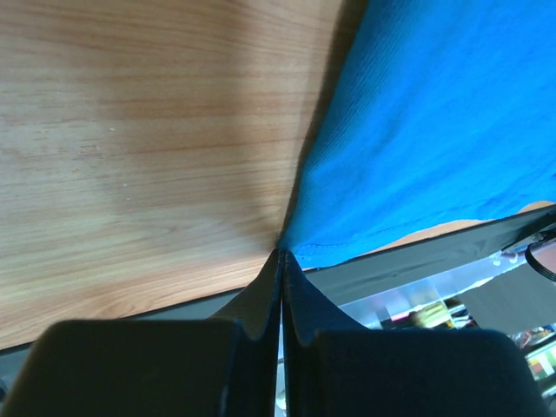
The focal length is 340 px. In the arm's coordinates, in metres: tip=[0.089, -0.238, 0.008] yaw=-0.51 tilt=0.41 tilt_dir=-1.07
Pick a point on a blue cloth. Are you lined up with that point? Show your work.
Blue cloth: at (437, 135)
Where the gripper would land: (279, 252)
Gap right in the picture ~ 0.053 m
Gap up in the picture ~ 0.058 m
Picture right, in the arm's axes = (cos(yaw), sin(yaw)) = (cos(-0.51), sin(-0.51)) = (0.873, -0.488)
Picture up, in the arm's axes = (-sin(yaw), cos(yaw)) = (0.488, 0.873)
Move = gap right * picture right + gap up * picture up = 0.053 * (0.873, -0.488) + 0.058 * (0.488, 0.873) = (0.075, 0.025) m
Target = tip + move = (0.089, -0.238) + (0.075, 0.025) = (0.164, -0.213) m
Length of the move = sqrt(0.075**2 + 0.025**2) = 0.079 m
Lined up (within 0.02 m)? 0.079 >= 0.02, so no
